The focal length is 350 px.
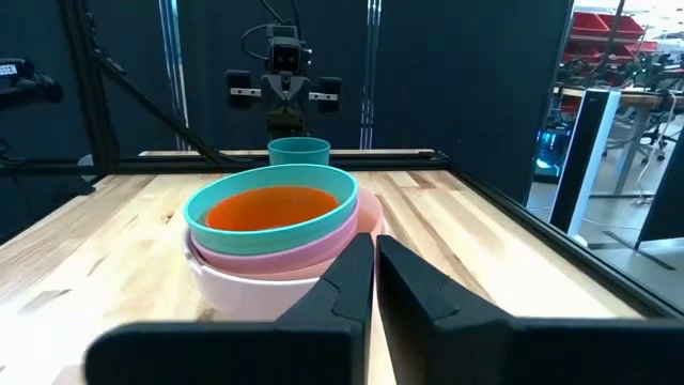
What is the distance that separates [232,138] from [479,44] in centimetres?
119.9

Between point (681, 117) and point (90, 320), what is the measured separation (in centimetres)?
404.8

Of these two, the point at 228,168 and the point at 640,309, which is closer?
the point at 640,309

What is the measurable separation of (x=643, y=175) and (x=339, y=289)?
4.24m

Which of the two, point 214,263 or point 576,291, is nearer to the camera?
point 214,263

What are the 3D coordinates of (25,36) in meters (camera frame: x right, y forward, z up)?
(-1.210, 1.321, 0.602)

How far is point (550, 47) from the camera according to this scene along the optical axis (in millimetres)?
1535

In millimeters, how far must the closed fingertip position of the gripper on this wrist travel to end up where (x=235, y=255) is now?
161

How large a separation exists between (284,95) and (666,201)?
237.6 cm

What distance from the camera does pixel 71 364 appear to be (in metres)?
0.29

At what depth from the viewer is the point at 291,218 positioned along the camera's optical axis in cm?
36.6

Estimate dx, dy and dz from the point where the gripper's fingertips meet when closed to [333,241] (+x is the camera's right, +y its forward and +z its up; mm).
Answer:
(-16, 152, -17)

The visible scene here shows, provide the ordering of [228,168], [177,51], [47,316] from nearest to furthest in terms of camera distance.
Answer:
[47,316]
[228,168]
[177,51]

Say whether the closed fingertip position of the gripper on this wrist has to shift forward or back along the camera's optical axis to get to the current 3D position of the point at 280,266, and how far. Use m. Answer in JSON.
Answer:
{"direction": "forward", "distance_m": 0.135}

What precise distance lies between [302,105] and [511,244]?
1.217 ft

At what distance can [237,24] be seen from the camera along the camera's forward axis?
1.47 meters

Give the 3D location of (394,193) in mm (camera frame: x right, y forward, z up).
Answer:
(102, 657, 2)

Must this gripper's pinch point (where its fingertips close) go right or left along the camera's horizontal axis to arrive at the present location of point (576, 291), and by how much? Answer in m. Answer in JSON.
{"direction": "right", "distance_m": 0.252}

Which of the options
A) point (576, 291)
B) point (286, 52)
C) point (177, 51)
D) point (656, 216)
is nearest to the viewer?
point (576, 291)

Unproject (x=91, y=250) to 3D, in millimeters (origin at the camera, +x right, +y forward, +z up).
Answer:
(-317, 437, -72)

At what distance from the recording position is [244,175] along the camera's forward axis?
360mm

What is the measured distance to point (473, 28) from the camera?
1.50 meters

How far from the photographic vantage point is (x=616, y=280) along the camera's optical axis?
38.4 cm

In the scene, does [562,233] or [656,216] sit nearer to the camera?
[562,233]

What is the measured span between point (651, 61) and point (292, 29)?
12.588 feet

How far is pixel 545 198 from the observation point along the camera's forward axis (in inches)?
112.73

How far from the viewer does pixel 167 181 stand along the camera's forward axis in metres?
0.69
